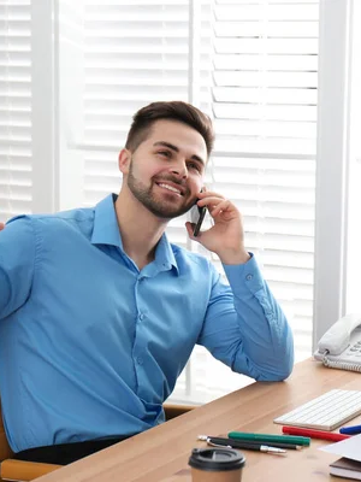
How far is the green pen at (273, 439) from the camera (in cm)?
278.8
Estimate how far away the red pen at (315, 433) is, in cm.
285.1
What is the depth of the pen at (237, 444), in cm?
277.0
